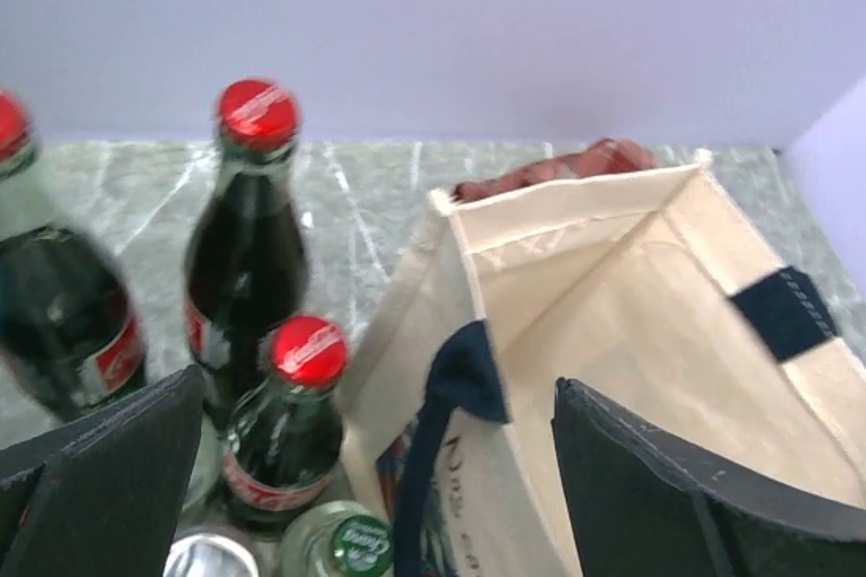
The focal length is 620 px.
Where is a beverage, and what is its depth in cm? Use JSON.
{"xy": [244, 263], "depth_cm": 25.9}
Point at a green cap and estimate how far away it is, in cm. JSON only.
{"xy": [360, 543], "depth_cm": 25.8}
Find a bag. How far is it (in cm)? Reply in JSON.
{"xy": [635, 286], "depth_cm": 33.5}
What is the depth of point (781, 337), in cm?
27.5
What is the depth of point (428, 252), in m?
0.26
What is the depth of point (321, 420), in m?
0.25
